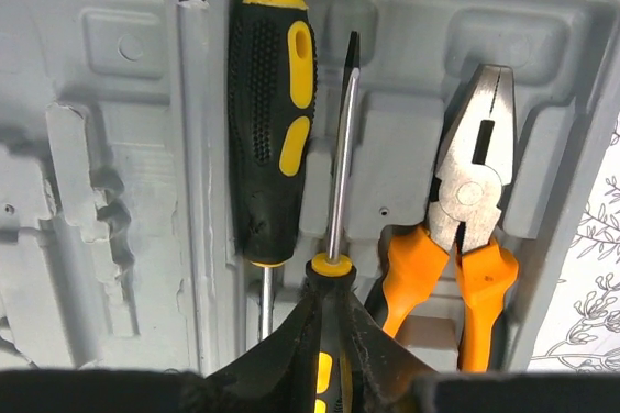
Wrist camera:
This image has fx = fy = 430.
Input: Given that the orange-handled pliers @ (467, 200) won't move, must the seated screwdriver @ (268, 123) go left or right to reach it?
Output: Right
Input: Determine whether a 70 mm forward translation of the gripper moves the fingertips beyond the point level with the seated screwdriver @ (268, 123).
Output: Yes
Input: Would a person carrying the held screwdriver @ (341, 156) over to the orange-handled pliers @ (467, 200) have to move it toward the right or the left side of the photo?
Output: Right
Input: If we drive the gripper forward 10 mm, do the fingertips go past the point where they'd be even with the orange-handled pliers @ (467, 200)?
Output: No
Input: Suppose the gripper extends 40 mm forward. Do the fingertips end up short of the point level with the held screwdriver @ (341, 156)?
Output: No
